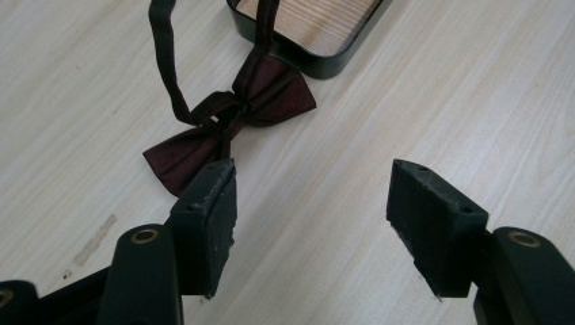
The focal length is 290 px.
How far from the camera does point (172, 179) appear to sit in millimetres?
203

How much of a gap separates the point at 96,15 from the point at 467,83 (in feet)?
0.99

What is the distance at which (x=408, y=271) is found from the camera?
18.7cm

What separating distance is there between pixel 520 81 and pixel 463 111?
0.05 metres

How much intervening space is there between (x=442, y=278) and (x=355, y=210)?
12.4 centimetres

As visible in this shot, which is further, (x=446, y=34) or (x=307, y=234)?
(x=446, y=34)

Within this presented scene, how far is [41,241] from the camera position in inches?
7.85

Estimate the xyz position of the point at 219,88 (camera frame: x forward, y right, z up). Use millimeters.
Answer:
(222, -51, 56)

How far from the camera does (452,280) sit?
0.07 meters

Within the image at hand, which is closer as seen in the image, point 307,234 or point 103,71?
point 307,234

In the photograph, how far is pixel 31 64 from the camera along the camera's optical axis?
23.4 centimetres

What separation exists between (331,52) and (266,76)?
0.05 m

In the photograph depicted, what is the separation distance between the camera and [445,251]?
7.2 cm

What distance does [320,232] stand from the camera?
0.638 ft

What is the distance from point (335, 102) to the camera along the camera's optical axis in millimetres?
216

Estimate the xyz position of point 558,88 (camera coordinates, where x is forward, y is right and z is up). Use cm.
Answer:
(21.2, 19.8, 5.3)

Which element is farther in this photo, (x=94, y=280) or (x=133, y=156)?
(x=133, y=156)

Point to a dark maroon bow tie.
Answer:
(231,122)
